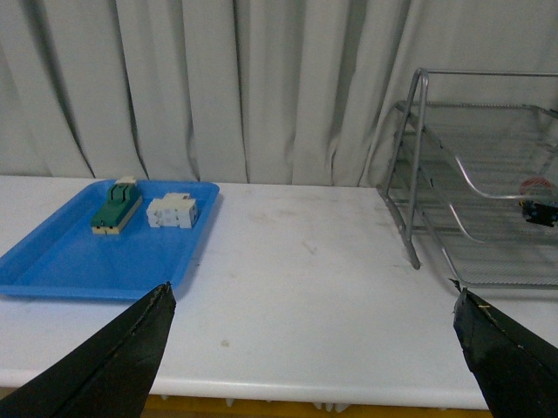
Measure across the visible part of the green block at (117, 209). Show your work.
True span ≈ 5.4 cm
Edge pixels: (105, 202), (130, 217)
Apparent span = sqrt((130 - 105)^2 + (217 - 202)^2) = 29 px
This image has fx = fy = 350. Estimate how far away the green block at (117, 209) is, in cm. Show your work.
Distance = focal length * true span / apparent span = 350 * 5.4 / 29 = 65.2 cm
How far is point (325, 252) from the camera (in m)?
0.558
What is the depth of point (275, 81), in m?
0.632
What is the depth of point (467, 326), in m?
0.092
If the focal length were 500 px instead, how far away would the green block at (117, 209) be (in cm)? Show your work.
Distance = focal length * true span / apparent span = 500 * 5.4 / 29 = 93.1 cm
